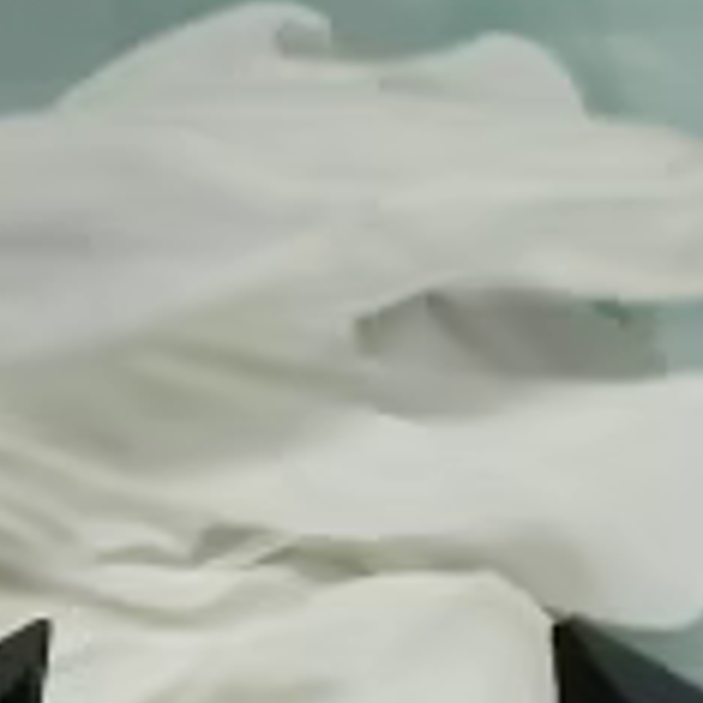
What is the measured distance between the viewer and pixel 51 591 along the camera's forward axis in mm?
300

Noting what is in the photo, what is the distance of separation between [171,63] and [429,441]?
108mm

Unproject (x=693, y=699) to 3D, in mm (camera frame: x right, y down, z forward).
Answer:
(41, 42, 165)

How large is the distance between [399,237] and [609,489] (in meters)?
0.075

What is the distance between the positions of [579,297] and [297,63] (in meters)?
0.087

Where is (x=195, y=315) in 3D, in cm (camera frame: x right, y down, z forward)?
(-3.5, -0.8, 31.1)

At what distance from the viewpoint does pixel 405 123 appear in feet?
1.074

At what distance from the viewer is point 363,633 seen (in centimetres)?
30.6

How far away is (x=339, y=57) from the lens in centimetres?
33.2

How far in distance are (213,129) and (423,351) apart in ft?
0.234

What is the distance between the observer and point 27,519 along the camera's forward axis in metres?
0.300

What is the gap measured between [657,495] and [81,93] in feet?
0.532

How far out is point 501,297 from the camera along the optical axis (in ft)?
1.066

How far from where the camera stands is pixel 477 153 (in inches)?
12.85

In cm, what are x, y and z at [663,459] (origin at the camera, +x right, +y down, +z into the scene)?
(7.2, 2.5, 31.9)

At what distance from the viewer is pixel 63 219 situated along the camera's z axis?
0.313 meters

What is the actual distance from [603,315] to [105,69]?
5.15 inches

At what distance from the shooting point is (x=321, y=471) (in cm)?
31.4
